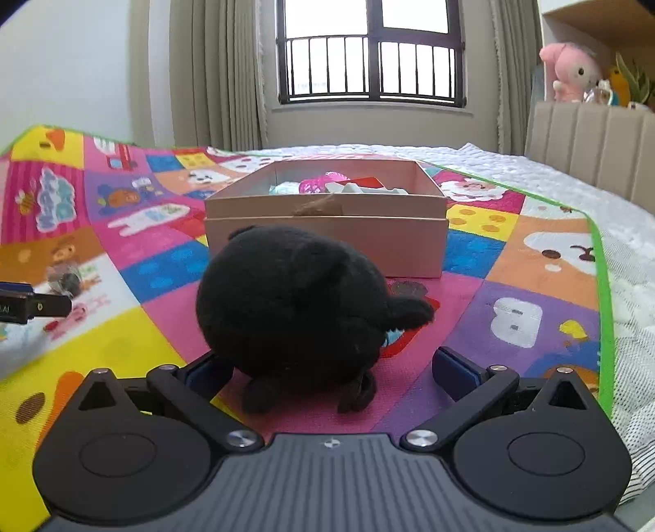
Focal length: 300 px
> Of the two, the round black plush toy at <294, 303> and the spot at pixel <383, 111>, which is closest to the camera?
the round black plush toy at <294, 303>
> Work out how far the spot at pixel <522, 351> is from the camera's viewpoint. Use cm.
~14.8 cm
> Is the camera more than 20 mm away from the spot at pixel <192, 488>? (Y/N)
Y
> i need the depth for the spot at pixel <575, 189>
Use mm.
~639 mm
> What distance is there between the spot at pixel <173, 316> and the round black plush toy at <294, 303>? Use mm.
~147 mm
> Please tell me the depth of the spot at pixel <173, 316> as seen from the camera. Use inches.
~7.7 in
